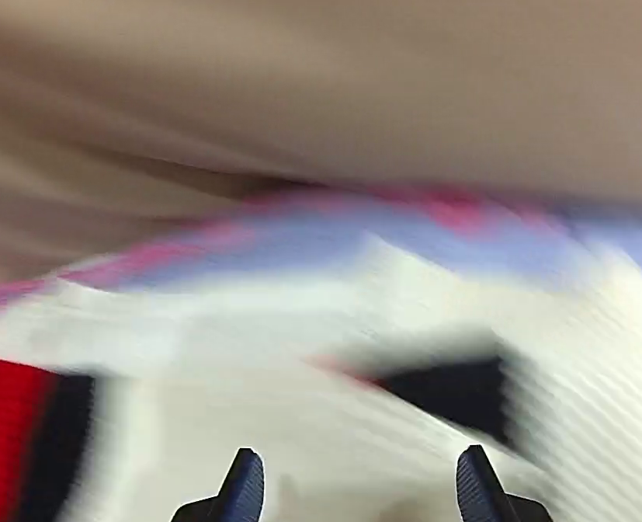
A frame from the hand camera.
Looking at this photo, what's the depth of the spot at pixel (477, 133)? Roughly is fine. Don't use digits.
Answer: two hundred seventeen millimetres
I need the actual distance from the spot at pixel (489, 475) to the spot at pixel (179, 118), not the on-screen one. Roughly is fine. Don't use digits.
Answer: two hundred twelve millimetres
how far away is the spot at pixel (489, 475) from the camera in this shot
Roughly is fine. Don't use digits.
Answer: ninety-five millimetres
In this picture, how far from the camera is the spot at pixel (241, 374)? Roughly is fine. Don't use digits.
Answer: one hundred ninety millimetres
